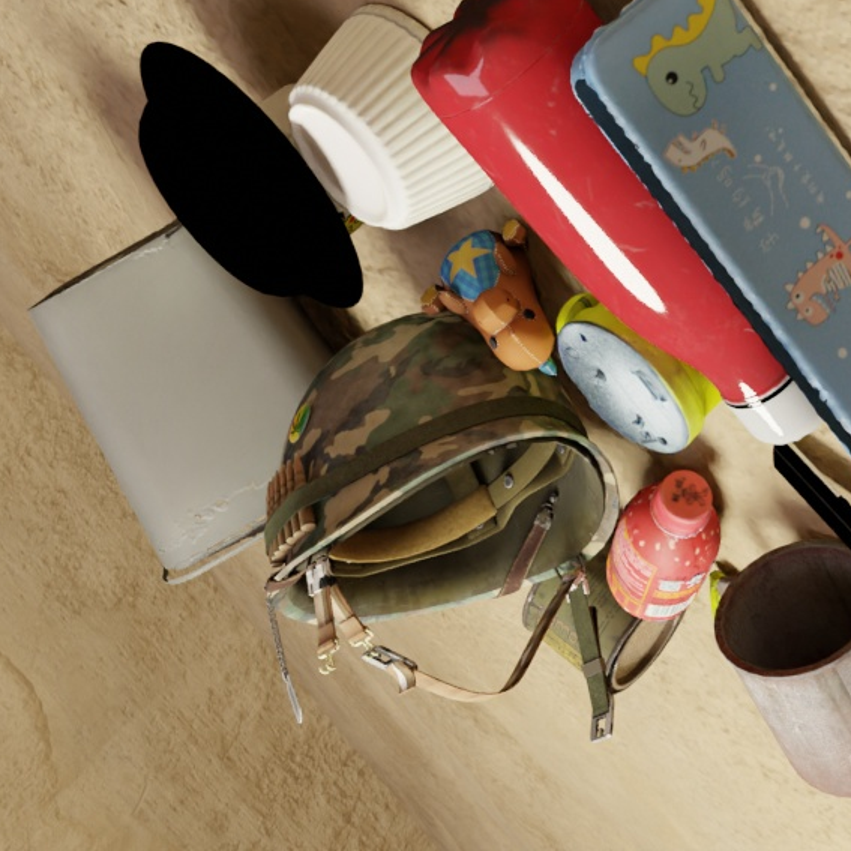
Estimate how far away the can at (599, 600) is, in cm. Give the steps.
Edge pixels: (549, 579), (644, 674)
Physical size ≈ 8.9 cm
Size in pixels = √((644 − 549)² + (674 − 579)²) = 134 px
Focal length ≈ 1380 px
Depth = focal length × physical size / size in pixels = 1380 × 8.9 / 134 = 91.7 cm
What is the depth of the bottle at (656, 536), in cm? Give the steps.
Edge pixels: (690, 469), (640, 619)
Physical size ≈ 9.2 cm
Size in pixels = √((690 − 640)² + (619 − 469)²) = 158 px
Depth = focal length × physical size / size in pixels = 1380 × 9.2 / 158 = 80.4 cm
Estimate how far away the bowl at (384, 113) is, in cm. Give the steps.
Edge pixels: (351, 13), (436, 216)
Physical size ≈ 11.3 cm
Size in pixels = √((436 − 351)² + (216 − 13)²) = 220 px
Depth = focal length × physical size / size in pixels = 1380 × 11.3 / 220 = 70.9 cm
